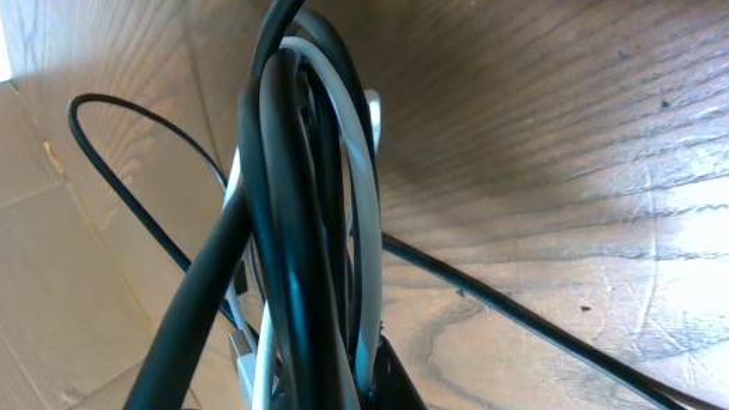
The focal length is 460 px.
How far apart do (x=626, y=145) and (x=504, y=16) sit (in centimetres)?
5.1

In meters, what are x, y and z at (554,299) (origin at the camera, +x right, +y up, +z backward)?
(0.070, -0.035, -0.173)

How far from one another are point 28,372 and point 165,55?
0.75m

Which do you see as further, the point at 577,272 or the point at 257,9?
the point at 257,9

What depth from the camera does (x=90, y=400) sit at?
80.3cm

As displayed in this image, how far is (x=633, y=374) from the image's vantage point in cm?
16.3

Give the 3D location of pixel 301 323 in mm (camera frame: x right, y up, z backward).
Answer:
(-9, -17, -65)

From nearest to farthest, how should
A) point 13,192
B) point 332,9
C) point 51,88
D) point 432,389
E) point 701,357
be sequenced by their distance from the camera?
1. point 701,357
2. point 332,9
3. point 432,389
4. point 51,88
5. point 13,192

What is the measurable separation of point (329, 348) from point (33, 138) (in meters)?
1.01

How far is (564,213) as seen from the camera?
0.15 metres

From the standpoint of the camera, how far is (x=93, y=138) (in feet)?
1.83

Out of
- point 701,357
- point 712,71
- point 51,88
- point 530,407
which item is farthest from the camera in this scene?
point 51,88

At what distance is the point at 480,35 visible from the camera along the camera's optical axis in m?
0.15

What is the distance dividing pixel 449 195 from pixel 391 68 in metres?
0.06

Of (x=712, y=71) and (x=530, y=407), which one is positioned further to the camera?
(x=530, y=407)

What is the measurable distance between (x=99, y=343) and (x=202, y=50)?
2.551 feet

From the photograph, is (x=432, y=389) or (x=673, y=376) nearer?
(x=673, y=376)

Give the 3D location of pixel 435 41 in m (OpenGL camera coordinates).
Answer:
(0.024, 0.056, -0.160)

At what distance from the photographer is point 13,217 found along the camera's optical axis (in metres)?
0.79

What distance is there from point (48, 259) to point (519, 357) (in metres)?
0.90

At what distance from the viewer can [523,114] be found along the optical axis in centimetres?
14.9

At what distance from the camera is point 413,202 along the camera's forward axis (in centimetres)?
20.2

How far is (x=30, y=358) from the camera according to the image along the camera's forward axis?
29.94 inches
